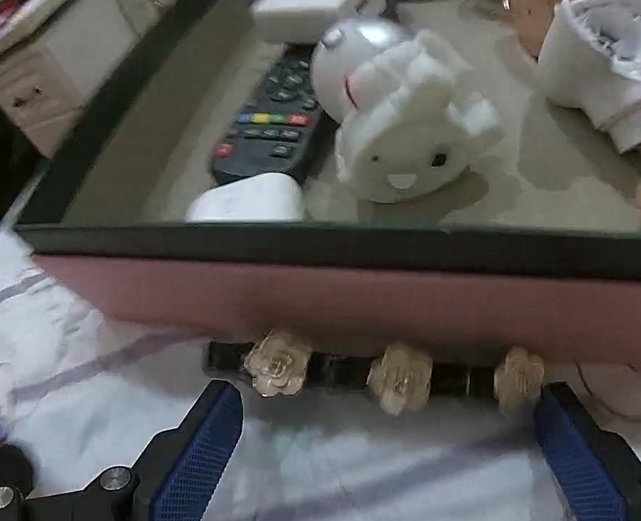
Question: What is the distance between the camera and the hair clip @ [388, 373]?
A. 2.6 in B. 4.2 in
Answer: B.

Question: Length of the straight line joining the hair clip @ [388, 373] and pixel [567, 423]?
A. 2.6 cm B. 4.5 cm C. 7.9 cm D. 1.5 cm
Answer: B.

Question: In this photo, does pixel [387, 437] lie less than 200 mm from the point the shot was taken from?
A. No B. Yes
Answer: B.

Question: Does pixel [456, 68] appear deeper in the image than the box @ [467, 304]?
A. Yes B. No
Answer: A.

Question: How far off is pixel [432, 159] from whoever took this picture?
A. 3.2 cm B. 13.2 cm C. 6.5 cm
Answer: B.

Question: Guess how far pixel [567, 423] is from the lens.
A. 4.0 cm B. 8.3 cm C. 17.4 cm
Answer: B.

